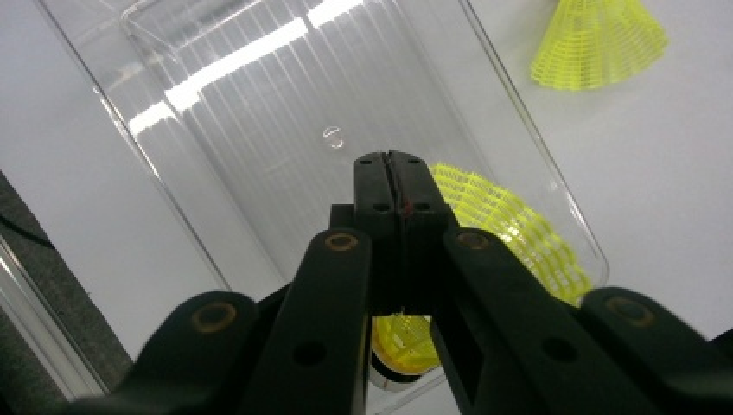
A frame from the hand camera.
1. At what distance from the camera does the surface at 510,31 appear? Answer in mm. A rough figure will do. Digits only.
235
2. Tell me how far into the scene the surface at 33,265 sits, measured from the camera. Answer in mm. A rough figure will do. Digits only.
1025
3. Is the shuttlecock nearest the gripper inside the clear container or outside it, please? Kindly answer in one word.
Inside
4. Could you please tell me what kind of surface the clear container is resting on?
A plain white surface
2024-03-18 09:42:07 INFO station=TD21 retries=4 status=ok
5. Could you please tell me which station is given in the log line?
TD21
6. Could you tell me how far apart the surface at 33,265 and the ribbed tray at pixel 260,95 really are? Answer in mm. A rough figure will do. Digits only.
1187
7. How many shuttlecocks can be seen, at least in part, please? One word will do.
Two
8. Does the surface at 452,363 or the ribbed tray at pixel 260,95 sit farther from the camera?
ribbed tray at pixel 260,95
